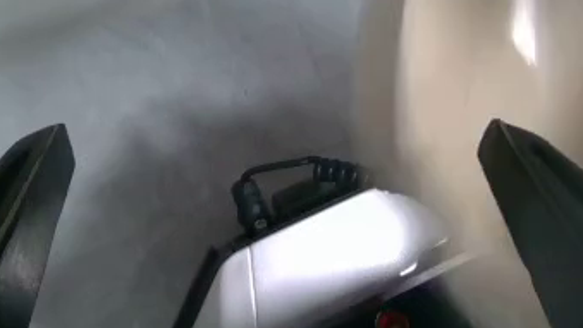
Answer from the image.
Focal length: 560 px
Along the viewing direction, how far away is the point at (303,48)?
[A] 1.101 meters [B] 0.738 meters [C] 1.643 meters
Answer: [B]
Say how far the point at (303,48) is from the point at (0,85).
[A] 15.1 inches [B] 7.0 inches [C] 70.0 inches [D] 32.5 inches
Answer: [A]
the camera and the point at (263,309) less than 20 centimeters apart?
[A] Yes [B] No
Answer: [B]
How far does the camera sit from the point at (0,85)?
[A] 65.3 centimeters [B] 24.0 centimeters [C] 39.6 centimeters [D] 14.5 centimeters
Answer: [A]
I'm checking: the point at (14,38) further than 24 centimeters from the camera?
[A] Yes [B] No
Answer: [A]
